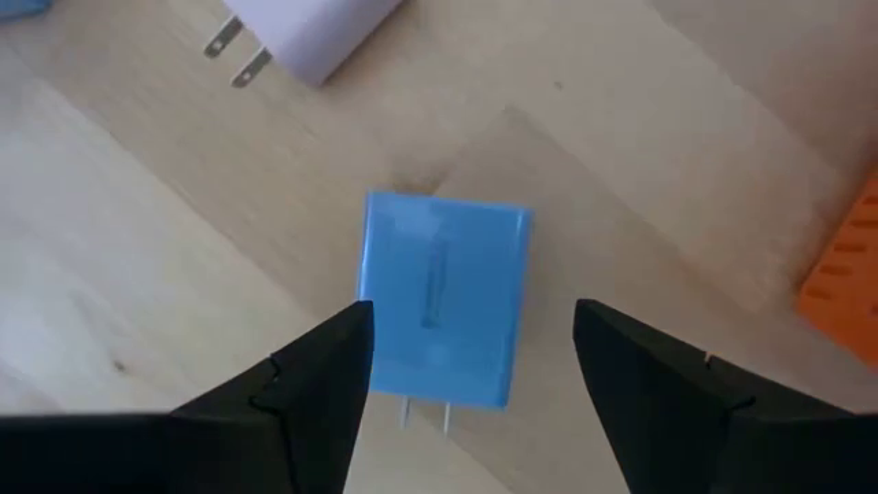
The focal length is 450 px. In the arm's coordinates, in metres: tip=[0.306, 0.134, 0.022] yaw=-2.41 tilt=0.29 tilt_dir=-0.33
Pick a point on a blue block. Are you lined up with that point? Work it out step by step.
Blue block: pixel (445, 297)
Where the gripper would land: (480, 321)
Gap right in the image ≈ -0.009 m
Gap up in the image ≈ 0.007 m
Image right, in the arm's axes = (cos(yaw), sin(yaw)) = (cos(-2.41), sin(-2.41)) = (-0.744, -0.668)
Image up, in the arm's axes = (-sin(yaw), cos(yaw)) = (0.668, -0.744)
Move = gap right × image right + gap up × image up = -0.009 × (-0.744, -0.668) + 0.007 × (0.668, -0.744) = (0.011, 0.001) m
New position = tip + move = (0.306, 0.134) + (0.011, 0.001) = (0.317, 0.135) m
Length of the move = √(0.011² + 0.001²) = 0.011 m
Lined up (within 0.02 m)? 0.011 < 0.02, so yes
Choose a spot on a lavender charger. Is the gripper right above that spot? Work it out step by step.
Lavender charger: pixel (327, 30)
Where the gripper would land: (480, 321)
Gap right in the image ≈ -0.043 m
Gap up in the image ≈ 0.075 m
Image right, in the arm's axes = (cos(yaw), sin(yaw)) = (cos(-2.41), sin(-2.41)) = (-0.744, -0.668)
Image up, in the arm's axes = (-sin(yaw), cos(yaw)) = (0.668, -0.744)
Move = gap right × image right + gap up × image up = -0.043 × (-0.744, -0.668) + 0.075 × (0.668, -0.744) = (0.082, -0.027) m
New position = tip + move = (0.306, 0.134) + (0.082, -0.027) = (0.388, 0.107) m
Length of the move = √(0.082² + (-0.027)²) = 0.086 m
Lined up (within 0.02 m)? 0.086 ≥ 0.02, so no
